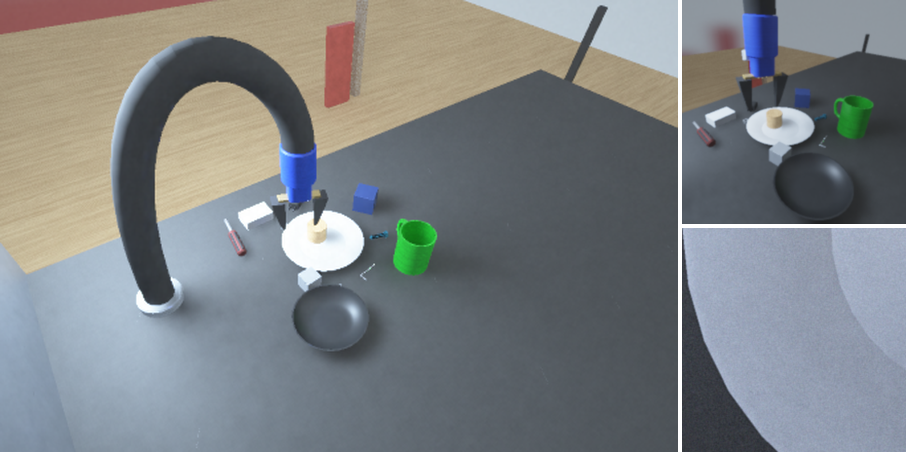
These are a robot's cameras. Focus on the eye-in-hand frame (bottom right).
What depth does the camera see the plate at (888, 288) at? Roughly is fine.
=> 200 millimeters
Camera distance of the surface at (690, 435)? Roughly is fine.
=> 221 millimeters
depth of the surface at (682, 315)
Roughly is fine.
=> 207 millimeters
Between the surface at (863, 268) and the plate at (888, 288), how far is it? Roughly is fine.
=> 10 millimeters
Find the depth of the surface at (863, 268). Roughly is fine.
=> 198 millimeters
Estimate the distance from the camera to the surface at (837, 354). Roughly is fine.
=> 203 millimeters
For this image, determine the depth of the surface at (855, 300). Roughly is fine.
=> 202 millimeters
